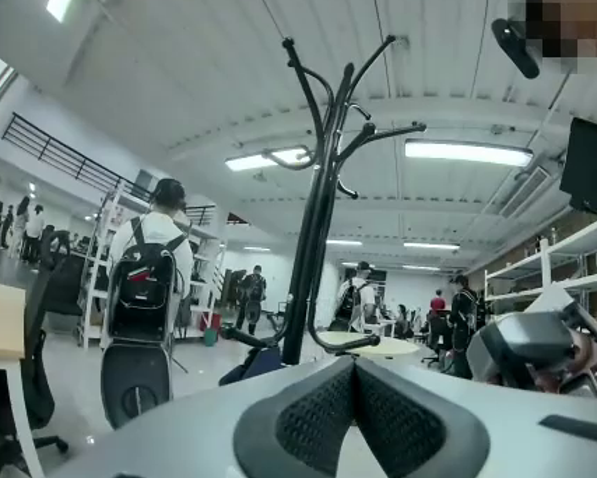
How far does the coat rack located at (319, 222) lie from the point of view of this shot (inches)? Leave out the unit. 14.3
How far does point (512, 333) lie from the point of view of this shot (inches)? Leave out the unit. 3.0
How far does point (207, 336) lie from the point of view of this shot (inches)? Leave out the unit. 125.9
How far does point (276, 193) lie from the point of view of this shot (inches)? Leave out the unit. 153.8
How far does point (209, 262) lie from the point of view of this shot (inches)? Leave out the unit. 151.0
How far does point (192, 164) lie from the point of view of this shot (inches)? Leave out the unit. 132.3
